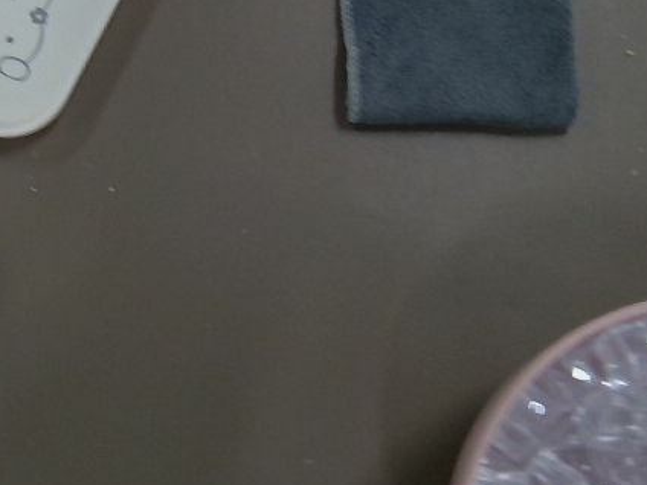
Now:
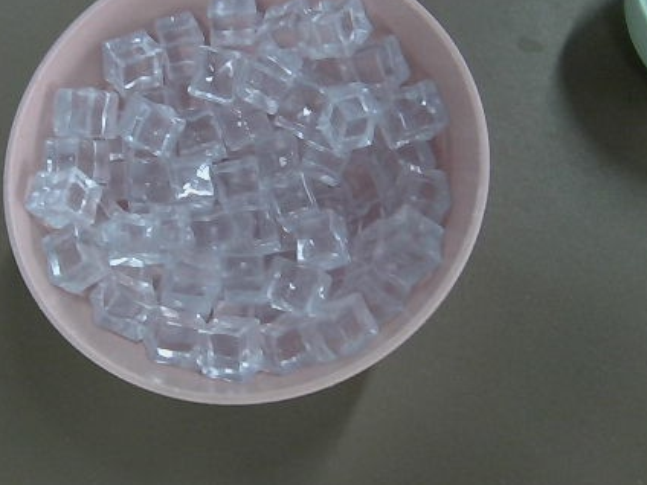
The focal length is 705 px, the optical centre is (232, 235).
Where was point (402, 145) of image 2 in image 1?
out of view
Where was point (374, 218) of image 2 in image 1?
out of view
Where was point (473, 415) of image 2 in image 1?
out of view
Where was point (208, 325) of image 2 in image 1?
out of view
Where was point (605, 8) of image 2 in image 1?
out of view
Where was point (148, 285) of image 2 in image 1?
out of view
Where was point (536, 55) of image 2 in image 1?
out of view
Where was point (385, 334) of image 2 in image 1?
out of view
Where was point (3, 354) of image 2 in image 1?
out of view
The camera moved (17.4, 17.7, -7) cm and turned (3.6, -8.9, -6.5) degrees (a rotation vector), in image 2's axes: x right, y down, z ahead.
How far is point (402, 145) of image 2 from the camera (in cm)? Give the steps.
Same point in image 1: out of view, so can't triangulate
Depth by eye ≈ 31.4 cm
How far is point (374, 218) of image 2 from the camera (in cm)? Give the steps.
Same point in image 1: out of view, so can't triangulate
Depth by eye ≈ 31.9 cm
